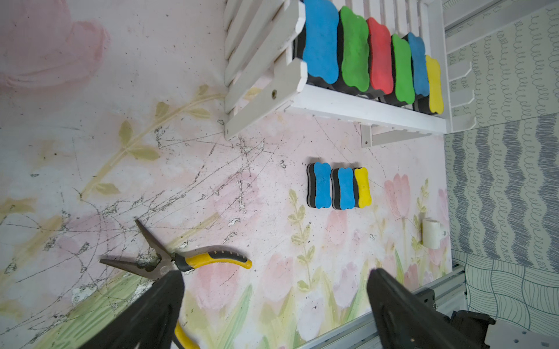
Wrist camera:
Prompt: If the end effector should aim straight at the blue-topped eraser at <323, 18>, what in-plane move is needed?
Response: Move 4.0 centimetres to the right and 12.0 centimetres up to align with the blue-topped eraser at <323, 18>.

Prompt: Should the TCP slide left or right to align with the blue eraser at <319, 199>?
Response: I'm going with right.

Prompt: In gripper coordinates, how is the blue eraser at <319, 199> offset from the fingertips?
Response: In the end effector's own frame, reaching the blue eraser at <319, 199> takes a move of 7.1 centimetres to the right, 9.7 centimetres down and 20.4 centimetres forward.

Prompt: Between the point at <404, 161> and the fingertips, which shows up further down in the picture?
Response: In the picture, the fingertips appear further down.

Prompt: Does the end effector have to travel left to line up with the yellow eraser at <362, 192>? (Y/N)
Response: N.

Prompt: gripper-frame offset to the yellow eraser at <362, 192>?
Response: In the tool frame, the offset from the fingertips to the yellow eraser at <362, 192> is 16.3 centimetres to the right, 11.4 centimetres down and 25.0 centimetres forward.

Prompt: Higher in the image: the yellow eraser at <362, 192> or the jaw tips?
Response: The yellow eraser at <362, 192> is higher in the image.

